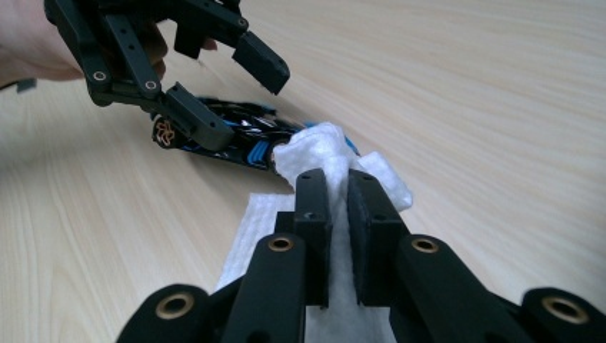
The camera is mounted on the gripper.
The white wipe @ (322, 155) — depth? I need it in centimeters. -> 13 cm
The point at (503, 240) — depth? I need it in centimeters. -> 17 cm
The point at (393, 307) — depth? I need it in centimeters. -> 7 cm
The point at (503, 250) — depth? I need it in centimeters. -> 16 cm
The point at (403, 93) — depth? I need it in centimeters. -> 26 cm
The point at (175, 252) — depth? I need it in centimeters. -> 19 cm
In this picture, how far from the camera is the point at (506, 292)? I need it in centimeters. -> 15 cm
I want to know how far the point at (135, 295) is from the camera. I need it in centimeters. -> 18 cm
